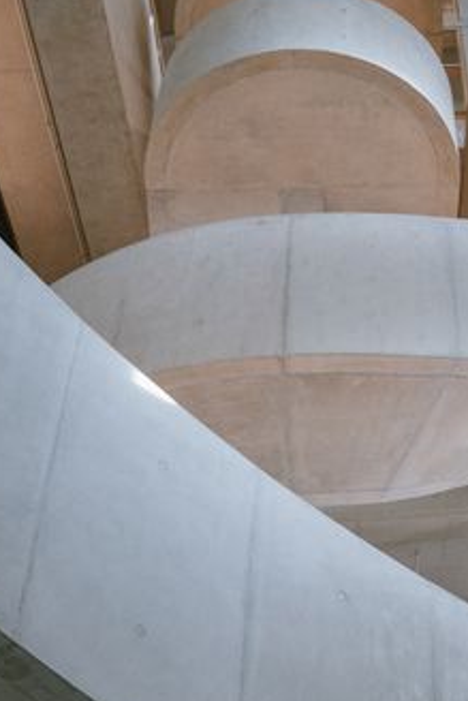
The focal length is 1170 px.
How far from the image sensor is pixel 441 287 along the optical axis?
8.20m

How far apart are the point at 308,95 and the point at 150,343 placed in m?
4.09

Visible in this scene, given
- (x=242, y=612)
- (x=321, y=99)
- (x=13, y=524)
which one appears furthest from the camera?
(x=321, y=99)

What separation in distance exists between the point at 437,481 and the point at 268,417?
1808 mm

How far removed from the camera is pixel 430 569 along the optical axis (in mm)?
14861

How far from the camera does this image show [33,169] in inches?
542

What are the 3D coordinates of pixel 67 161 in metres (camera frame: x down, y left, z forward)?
(-2.11, 1.86, 13.42)

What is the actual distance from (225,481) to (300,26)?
687 centimetres

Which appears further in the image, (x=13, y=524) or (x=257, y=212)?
(x=257, y=212)

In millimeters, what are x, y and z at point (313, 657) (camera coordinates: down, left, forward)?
(1332, -343, 4991)

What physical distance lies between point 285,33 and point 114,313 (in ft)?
11.8

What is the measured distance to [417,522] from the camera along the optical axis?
1253cm

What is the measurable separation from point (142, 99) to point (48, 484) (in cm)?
970

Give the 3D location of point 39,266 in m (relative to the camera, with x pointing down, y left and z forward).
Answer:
(-1.05, 2.44, 15.03)

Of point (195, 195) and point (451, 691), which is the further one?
point (195, 195)

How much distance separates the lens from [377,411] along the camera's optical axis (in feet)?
27.8

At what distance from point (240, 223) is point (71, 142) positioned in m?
4.99

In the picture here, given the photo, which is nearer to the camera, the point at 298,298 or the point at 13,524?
the point at 13,524

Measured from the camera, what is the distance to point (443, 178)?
12.3 m

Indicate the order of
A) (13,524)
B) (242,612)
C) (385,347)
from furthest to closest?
1. (385,347)
2. (242,612)
3. (13,524)

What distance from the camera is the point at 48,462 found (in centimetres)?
423

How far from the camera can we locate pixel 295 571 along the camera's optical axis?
16.9 ft

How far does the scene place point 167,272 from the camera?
8750 mm
